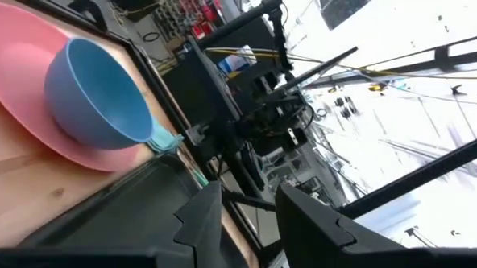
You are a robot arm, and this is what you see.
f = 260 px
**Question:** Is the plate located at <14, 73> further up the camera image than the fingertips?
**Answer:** yes

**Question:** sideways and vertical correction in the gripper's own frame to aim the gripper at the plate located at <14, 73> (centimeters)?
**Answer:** left by 23.6 cm, up by 3.6 cm

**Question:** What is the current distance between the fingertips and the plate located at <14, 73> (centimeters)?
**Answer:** 30.4 cm

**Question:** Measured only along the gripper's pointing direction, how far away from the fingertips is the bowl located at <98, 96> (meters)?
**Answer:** 0.294 m

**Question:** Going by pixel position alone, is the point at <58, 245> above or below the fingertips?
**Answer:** below

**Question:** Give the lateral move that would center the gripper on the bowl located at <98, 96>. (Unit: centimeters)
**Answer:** left by 20.1 cm

